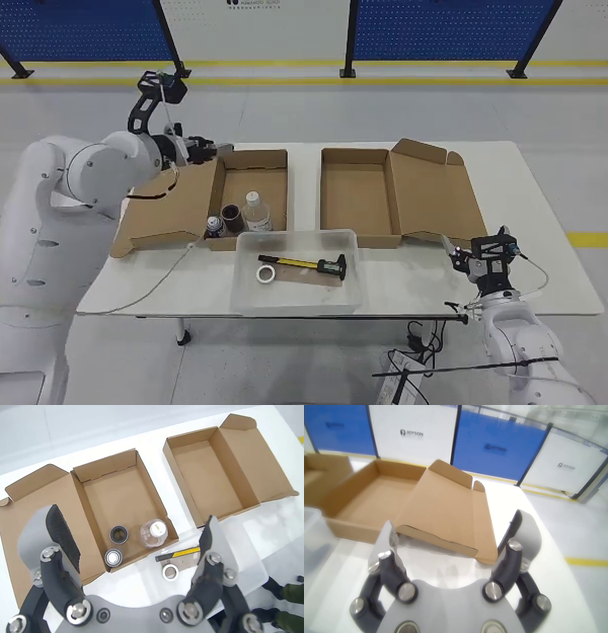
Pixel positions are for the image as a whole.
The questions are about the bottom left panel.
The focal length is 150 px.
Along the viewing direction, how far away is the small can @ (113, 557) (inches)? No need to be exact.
14 in
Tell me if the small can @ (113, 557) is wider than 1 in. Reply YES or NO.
YES
